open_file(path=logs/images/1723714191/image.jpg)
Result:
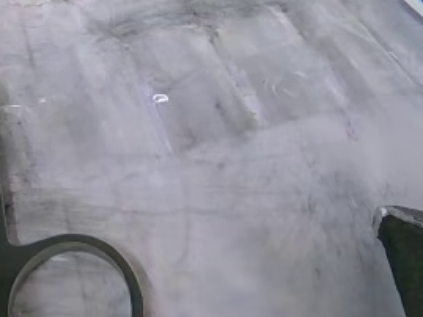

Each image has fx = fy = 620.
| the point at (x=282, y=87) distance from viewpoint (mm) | 128 |
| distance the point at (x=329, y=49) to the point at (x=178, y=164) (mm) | 46 |
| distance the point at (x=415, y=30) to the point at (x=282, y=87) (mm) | 36 |
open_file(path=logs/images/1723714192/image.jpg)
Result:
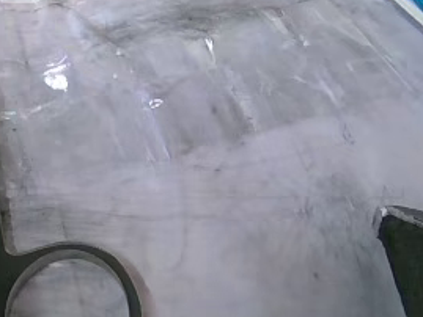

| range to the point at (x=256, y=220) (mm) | 109 |
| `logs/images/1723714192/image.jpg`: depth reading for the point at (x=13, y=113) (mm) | 120 |
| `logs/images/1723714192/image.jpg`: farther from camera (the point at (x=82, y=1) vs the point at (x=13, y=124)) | point at (x=82, y=1) |
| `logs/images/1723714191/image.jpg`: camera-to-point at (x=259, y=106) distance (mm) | 123 |
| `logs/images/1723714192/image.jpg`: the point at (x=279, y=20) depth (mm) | 144 |
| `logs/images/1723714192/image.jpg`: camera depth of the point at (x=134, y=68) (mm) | 131 |
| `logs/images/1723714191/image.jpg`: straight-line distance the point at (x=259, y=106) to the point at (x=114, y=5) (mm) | 48 |
